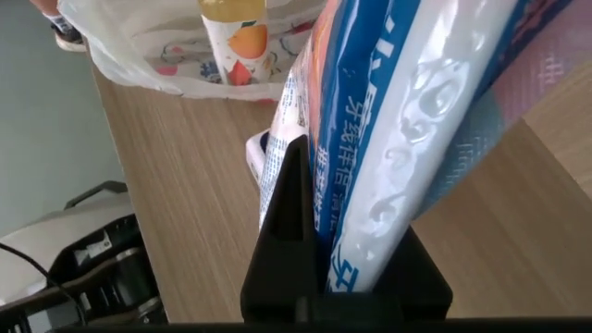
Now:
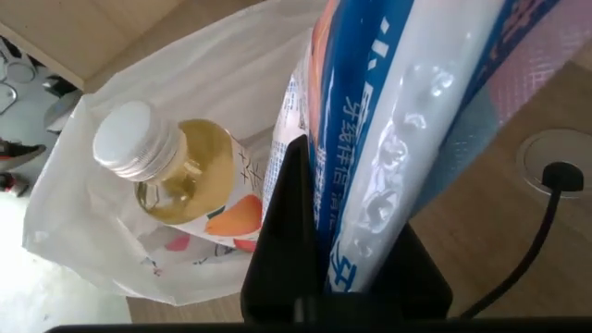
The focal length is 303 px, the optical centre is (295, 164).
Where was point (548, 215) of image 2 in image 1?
hidden
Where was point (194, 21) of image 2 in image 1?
out of view
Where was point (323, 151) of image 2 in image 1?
on the gripper
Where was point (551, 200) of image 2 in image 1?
hidden
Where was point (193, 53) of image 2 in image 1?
out of view
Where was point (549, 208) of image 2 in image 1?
hidden
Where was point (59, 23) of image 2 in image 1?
out of view
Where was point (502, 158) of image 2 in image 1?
hidden
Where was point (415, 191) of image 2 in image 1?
on the gripper
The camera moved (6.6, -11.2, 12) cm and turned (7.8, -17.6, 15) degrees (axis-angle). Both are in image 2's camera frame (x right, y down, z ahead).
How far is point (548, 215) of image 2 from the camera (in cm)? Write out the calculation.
Same point in image 1: hidden, so can't triangulate
Depth by eye ≈ 21.1 cm
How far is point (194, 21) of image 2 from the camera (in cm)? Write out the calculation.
Same point in image 1: out of view, so can't triangulate
Depth by eye ≈ 50.8 cm
